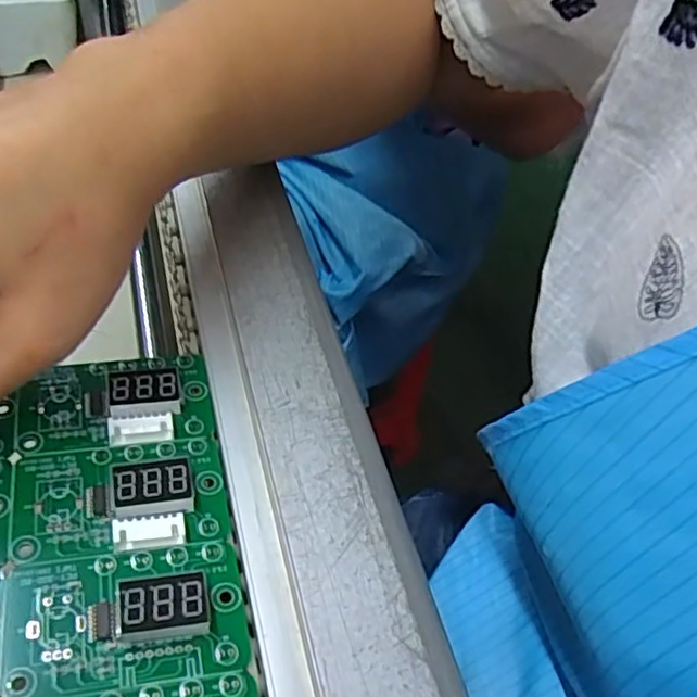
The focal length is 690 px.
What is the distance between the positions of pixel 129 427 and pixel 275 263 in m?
0.089

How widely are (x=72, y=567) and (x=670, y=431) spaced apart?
0.535 feet

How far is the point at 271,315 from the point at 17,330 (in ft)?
0.315

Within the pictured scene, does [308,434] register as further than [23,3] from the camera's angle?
No

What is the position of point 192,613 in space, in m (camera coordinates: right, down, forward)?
(-0.040, 0.069, 0.171)

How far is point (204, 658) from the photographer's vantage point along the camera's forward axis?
0.560 feet

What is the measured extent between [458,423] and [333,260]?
85.5 centimetres

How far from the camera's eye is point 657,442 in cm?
19.3

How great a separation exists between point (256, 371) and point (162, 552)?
0.066 m

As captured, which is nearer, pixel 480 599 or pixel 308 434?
pixel 308 434

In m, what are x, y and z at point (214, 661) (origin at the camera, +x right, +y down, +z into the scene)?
(-0.035, 0.081, 0.171)

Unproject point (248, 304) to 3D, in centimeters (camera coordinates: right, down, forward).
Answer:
(-3.7, -1.5, 24.7)

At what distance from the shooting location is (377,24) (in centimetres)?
28.1

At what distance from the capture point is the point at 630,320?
0.230 metres

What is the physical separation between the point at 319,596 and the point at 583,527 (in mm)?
81

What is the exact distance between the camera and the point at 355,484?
20.2 centimetres

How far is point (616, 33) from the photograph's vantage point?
26.0 cm

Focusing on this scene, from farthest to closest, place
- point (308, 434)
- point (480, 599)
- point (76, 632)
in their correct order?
point (480, 599) > point (308, 434) > point (76, 632)

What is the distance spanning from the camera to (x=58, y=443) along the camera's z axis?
20.7 centimetres

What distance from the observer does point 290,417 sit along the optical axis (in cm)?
21.6

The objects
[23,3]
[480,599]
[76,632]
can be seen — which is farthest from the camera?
[23,3]

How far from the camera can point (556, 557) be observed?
0.218 metres

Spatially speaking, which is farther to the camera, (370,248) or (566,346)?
(370,248)
